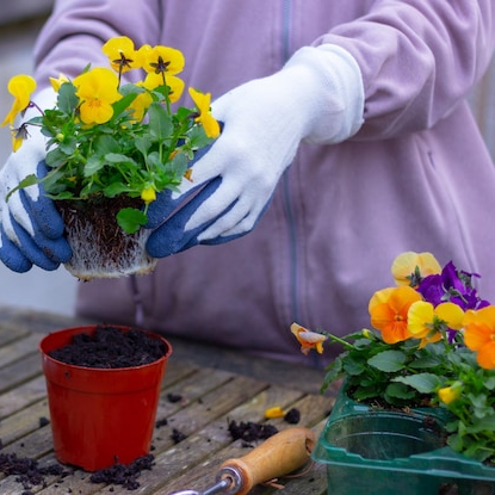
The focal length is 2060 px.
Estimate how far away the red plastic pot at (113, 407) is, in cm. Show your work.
Endpoints: (96, 325), (96, 470)
Actual size ≈ 12.9 cm
Size in pixels = 470 − 325 = 145 px
Distance from the camera = focal length × actual size ÷ size in pixels = 2060 × 12.9 ÷ 145 = 183.3 cm
